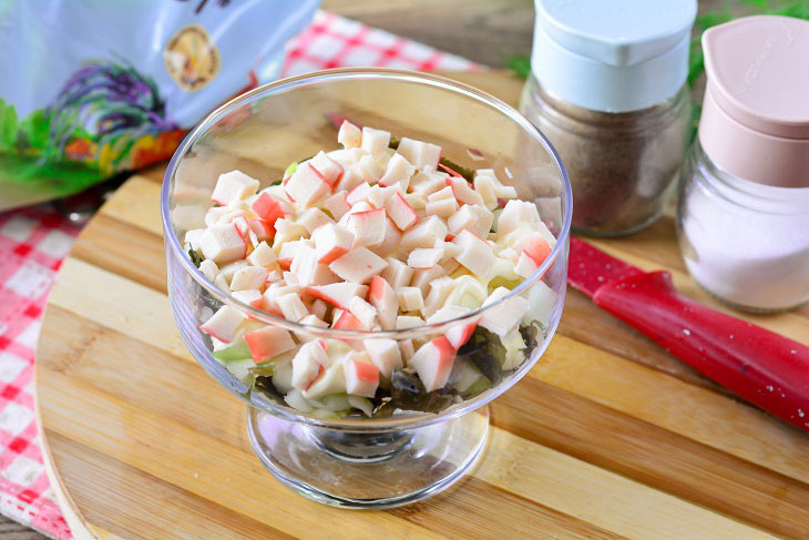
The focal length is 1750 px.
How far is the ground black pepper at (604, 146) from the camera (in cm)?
51.0
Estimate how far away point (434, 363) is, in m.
0.459
